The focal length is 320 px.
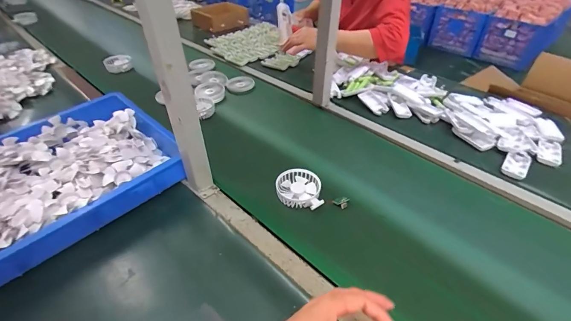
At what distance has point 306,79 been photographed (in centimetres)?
118.3

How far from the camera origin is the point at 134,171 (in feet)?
2.11

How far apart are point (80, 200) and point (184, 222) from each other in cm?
18.8

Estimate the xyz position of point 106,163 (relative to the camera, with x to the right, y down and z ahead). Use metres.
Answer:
(-0.371, 0.006, 0.655)

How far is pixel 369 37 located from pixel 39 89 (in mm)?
1072

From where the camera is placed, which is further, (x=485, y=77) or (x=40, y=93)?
(x=485, y=77)

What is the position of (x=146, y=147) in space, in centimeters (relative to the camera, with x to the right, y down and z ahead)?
(-31.6, -2.9, 71.5)

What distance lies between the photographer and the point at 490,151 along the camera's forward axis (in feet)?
2.47

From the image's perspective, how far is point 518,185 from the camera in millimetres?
672

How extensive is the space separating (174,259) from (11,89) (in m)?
0.92

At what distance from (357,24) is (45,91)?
1070 mm

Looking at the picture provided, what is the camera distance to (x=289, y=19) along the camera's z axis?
47.67 inches

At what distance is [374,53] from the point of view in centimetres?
98.7

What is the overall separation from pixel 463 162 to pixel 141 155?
72.5 centimetres

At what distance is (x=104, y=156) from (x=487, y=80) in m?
1.35

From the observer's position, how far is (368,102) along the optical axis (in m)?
0.91

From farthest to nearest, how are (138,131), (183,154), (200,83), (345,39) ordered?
(200,83) → (345,39) → (138,131) → (183,154)

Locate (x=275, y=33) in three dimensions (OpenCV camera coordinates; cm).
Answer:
(-4.2, -55.2, 137.7)

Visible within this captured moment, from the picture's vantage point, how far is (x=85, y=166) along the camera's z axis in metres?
0.64

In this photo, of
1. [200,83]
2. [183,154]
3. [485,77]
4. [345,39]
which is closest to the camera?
[183,154]

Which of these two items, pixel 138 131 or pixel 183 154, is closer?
pixel 183 154

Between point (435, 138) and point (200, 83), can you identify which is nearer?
point (435, 138)

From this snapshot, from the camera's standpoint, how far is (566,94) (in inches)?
47.57
